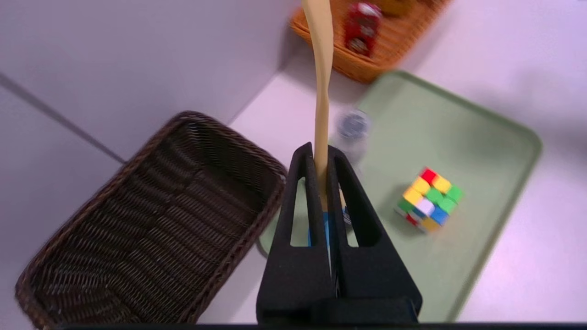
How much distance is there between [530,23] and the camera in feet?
1.753

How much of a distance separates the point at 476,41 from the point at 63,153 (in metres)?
0.652

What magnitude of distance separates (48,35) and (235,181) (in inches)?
10.95

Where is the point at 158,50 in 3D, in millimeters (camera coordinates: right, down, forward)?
(-149, -127, 332)

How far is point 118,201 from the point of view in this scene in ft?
1.245

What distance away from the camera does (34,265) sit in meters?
0.333

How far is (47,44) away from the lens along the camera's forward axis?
246mm

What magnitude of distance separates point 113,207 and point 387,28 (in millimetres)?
548

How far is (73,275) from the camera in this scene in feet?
1.212

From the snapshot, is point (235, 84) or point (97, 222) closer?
point (97, 222)

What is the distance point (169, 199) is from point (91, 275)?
13.8cm

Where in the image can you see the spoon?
[321,92]

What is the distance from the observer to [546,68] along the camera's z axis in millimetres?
491

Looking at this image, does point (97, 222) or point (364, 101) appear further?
point (364, 101)

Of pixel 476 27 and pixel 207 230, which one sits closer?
pixel 207 230

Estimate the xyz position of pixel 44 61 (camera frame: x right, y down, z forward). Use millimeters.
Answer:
(-211, -87, 251)

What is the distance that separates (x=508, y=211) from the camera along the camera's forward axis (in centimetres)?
40.0

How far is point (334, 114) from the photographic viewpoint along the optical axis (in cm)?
50.3
